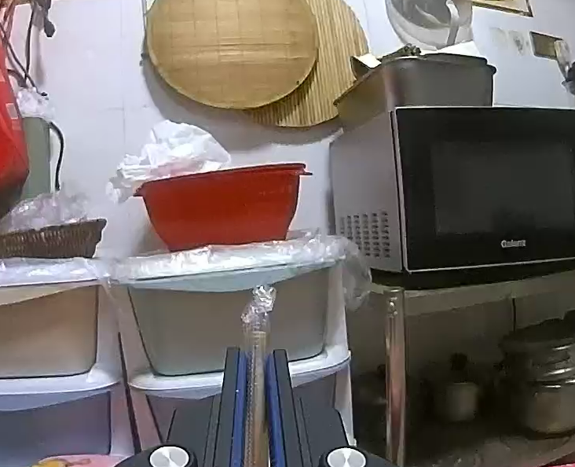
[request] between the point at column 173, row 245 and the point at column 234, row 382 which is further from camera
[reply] point at column 173, row 245
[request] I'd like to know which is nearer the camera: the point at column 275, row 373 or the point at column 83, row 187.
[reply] point at column 275, row 373
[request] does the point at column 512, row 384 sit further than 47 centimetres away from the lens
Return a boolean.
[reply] true
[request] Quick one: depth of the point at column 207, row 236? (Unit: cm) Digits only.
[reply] 72.7
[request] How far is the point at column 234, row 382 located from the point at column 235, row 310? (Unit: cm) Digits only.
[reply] 57.1
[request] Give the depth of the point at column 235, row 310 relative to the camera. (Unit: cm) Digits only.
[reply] 66.5
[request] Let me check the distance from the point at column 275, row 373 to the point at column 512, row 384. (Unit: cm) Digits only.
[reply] 95.3
